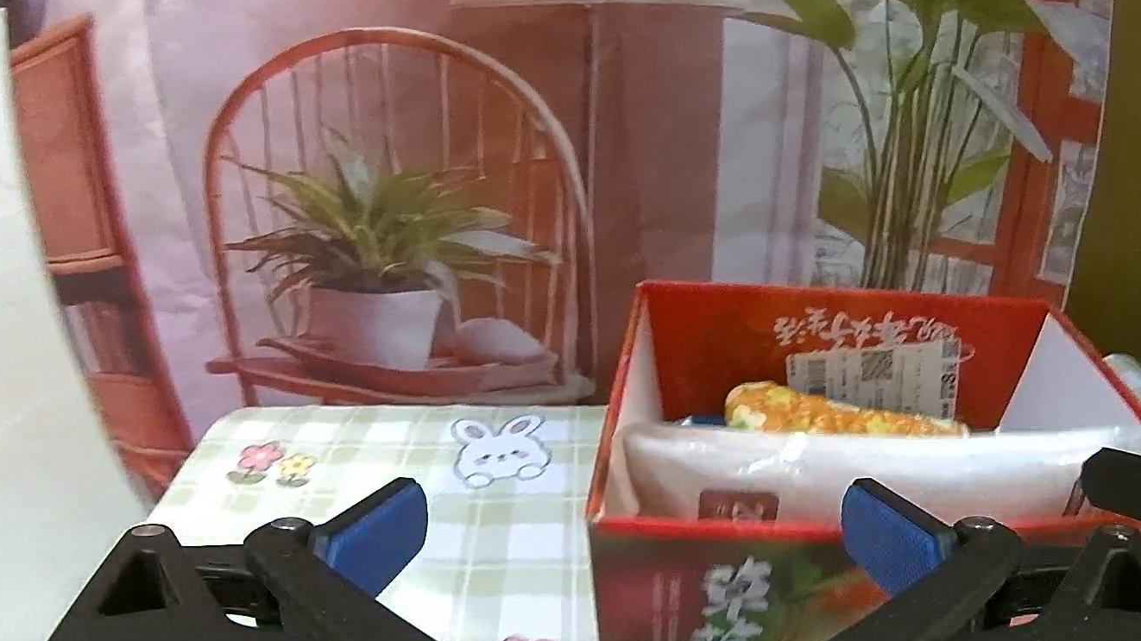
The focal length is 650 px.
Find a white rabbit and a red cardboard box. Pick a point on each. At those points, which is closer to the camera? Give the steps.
White rabbit: pixel (493, 455), depth ≈ 47.3 cm
Red cardboard box: pixel (732, 587), depth ≈ 24.7 cm
Depths: 24.7 < 47.3
Closer to the camera: red cardboard box
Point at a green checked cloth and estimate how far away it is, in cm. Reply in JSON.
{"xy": [502, 568], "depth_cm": 37.4}
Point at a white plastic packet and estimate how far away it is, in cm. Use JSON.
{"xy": [1011, 474], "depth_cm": 22.3}
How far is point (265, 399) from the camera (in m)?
0.68
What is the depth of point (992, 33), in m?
0.46
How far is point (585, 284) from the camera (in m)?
0.60
